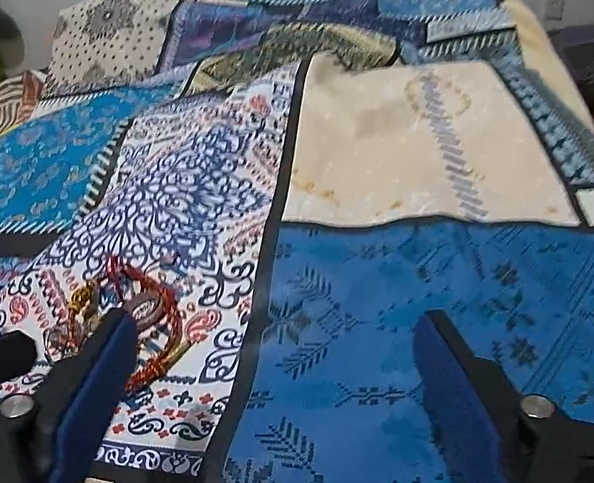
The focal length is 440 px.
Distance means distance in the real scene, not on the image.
What's the length of the vector from the spot at pixel <224, 419> to the spot at pixel <25, 38>? Use a full sentence. -> As the crow flies, the spot at pixel <224, 419> to the spot at pixel <25, 38> is 192.6 cm.
For the spot at pixel <25, 38> and the spot at pixel <410, 193>, whose distance to the camera is larger? Use a full sentence. -> From the camera's viewpoint, the farther of the spot at pixel <25, 38> and the spot at pixel <410, 193> is the spot at pixel <25, 38>.
Say the depth of the spot at pixel <529, 72>. Use a full sentence. -> The depth of the spot at pixel <529, 72> is 35.7 cm.
